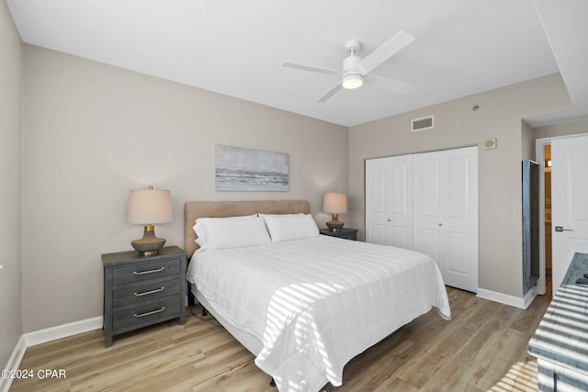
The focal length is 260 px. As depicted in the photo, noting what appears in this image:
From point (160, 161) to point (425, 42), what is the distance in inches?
115

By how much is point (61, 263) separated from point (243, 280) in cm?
184

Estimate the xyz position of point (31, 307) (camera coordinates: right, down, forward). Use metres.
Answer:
(-2.32, 0.98, 2.33)

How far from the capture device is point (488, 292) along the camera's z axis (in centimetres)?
336

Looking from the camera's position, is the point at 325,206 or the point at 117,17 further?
the point at 325,206

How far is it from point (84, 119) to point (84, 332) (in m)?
2.07

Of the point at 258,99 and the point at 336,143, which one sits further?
the point at 336,143

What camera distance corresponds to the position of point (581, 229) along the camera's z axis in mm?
2967

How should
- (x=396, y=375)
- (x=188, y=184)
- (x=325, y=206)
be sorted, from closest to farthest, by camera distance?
(x=396, y=375) → (x=188, y=184) → (x=325, y=206)

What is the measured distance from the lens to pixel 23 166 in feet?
7.56

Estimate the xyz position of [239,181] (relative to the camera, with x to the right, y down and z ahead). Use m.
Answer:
(-0.75, -0.20, 3.63)

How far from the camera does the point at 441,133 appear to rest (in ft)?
12.4

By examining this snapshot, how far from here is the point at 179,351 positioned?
2.22 m

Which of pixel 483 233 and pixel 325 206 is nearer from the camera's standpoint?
pixel 483 233

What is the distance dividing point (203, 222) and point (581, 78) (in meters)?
3.68

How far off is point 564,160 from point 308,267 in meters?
3.34

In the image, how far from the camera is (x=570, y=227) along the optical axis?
9.97ft

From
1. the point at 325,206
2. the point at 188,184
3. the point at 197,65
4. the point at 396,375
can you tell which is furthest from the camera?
the point at 325,206

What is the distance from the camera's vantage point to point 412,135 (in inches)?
161

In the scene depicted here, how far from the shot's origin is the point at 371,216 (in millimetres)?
4766

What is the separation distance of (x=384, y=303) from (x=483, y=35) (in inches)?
91.8

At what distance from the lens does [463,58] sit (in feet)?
8.38

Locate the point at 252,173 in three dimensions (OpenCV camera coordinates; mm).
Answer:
(-596, -314, 3744)
